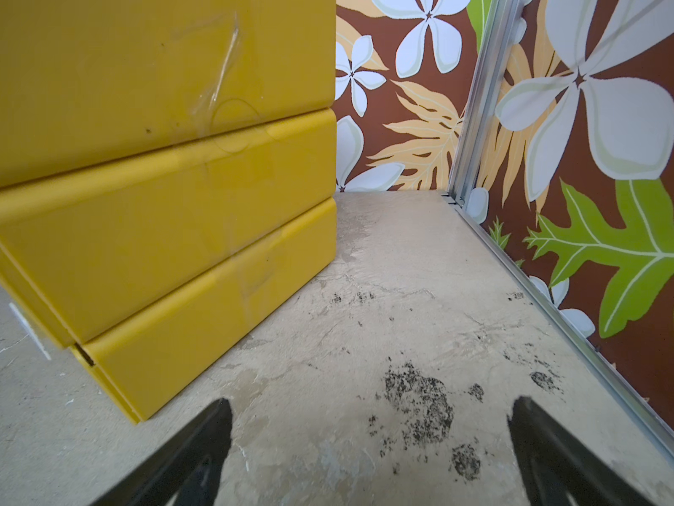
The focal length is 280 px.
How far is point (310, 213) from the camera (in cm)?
25.7
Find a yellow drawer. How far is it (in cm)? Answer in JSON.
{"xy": [97, 238], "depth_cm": 12.1}
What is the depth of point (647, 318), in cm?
26.9
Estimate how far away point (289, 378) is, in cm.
21.5
